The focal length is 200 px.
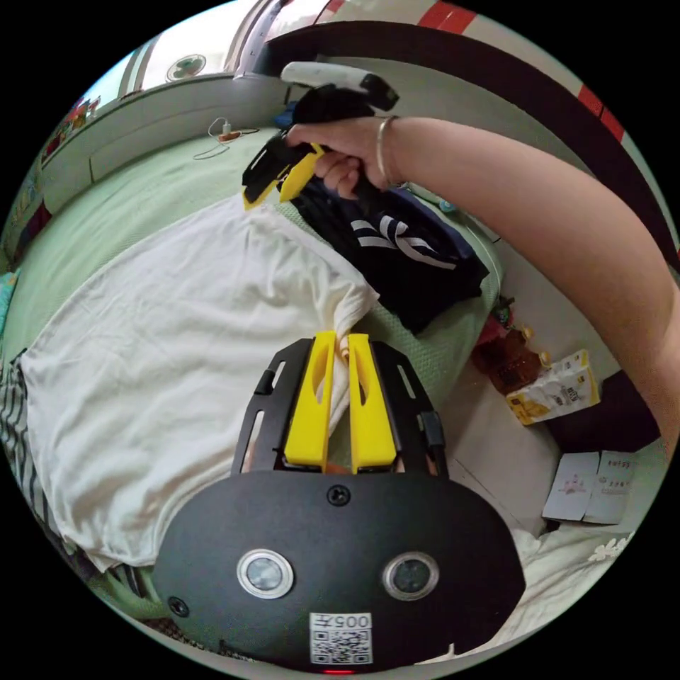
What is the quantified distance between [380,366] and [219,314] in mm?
170

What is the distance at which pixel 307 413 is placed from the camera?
7.6 centimetres

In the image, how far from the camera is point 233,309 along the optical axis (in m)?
0.185

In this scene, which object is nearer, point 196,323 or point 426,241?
point 196,323

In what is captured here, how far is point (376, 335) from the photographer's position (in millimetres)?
224

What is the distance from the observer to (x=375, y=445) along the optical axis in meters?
0.066

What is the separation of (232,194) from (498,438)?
1.415 meters

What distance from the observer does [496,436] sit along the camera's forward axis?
80.5cm

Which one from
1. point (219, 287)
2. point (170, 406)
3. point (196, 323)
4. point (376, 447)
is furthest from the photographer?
point (219, 287)

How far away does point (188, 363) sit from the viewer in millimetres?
149

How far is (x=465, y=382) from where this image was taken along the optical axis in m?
0.891

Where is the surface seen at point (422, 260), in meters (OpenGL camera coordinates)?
(0.101, 0.107, -0.227)

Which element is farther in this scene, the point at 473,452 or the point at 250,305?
the point at 473,452

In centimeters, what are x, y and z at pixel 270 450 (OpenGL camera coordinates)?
(-2.6, -3.7, -6.2)

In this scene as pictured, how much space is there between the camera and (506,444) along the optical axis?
2.636 feet

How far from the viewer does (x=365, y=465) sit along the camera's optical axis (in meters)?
0.062

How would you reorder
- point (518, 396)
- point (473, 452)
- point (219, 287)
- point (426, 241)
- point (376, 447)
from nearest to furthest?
point (376, 447) → point (219, 287) → point (426, 241) → point (473, 452) → point (518, 396)

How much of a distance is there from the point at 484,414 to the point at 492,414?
0.076 meters

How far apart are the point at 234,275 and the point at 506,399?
137.6 cm

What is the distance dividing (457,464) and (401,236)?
920mm

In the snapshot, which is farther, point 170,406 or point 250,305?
point 250,305

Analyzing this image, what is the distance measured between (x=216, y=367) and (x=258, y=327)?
55 mm

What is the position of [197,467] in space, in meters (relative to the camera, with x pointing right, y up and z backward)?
(-0.115, -0.098, -0.114)
